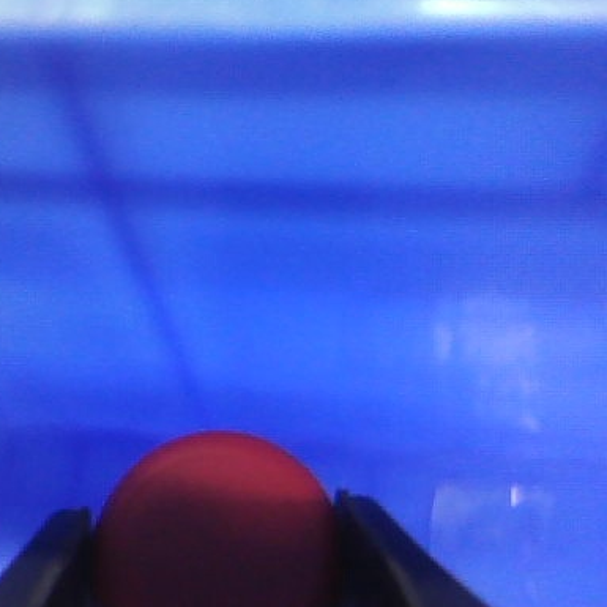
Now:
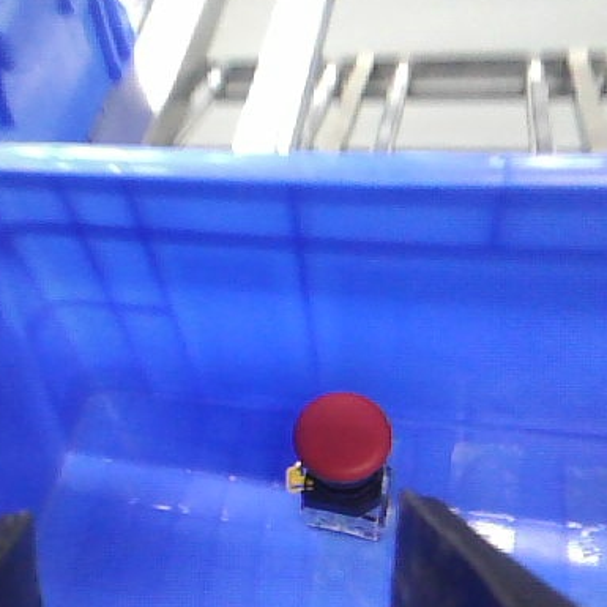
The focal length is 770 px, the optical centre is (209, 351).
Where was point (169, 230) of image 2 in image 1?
out of view
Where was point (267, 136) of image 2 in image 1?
out of view
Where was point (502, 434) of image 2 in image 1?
[515, 470]
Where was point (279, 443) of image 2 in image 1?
hidden
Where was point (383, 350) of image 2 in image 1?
[316, 370]
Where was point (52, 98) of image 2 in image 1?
out of view
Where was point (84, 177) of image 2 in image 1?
out of view
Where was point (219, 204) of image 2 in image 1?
out of view
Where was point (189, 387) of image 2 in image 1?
out of view
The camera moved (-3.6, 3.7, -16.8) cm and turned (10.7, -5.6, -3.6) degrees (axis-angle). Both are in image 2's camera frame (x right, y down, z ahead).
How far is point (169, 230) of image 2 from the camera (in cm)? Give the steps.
Match in image 1: out of view, so can't triangulate
Depth ≈ 30.0 cm
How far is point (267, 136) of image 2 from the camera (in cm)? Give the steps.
Match in image 1: out of view, so can't triangulate
Depth ≈ 53.3 cm
